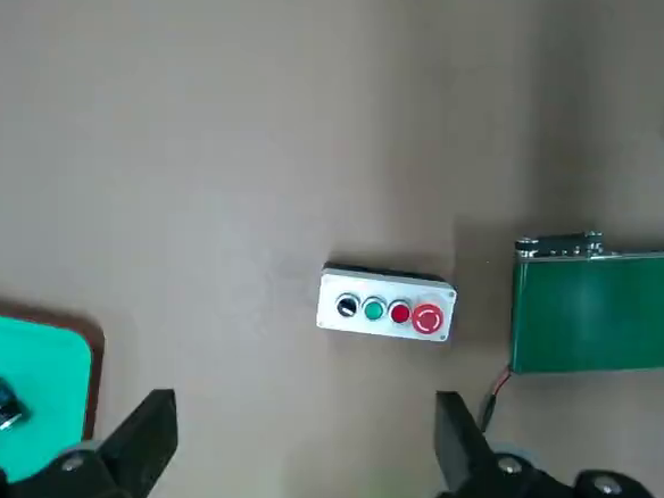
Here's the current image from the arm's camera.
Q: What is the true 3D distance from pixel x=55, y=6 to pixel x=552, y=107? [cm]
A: 64.4
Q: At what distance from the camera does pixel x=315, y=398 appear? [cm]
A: 65.4
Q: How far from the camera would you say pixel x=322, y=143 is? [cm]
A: 58.4
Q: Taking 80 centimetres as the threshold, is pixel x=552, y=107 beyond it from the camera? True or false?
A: false
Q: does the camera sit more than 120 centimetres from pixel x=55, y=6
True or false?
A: false
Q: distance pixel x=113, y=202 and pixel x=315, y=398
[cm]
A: 39.8
